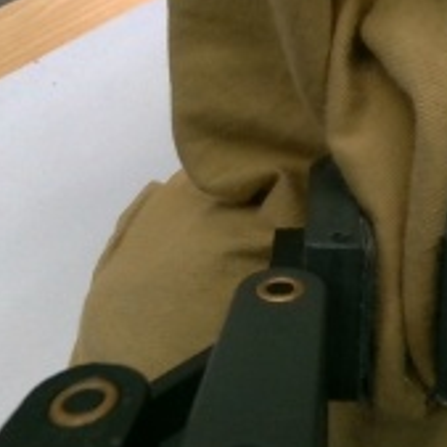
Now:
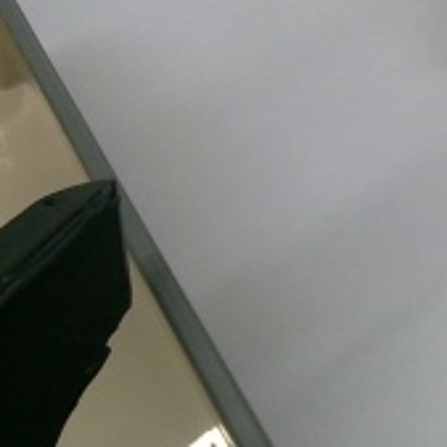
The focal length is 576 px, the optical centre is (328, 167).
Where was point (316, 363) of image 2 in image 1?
out of view
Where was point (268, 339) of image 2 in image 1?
out of view
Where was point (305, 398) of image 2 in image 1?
out of view
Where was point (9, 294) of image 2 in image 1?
on the gripper
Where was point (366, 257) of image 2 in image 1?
out of view
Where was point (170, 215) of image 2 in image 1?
out of view
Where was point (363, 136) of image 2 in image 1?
out of view
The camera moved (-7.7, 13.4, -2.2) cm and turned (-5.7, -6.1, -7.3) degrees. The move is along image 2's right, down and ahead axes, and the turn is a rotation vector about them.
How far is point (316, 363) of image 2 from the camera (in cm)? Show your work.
In image 1: out of view, so can't triangulate
Estimated depth ~ 18.5 cm
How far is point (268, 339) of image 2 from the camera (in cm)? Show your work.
In image 1: out of view, so can't triangulate
Estimated depth ~ 18.9 cm
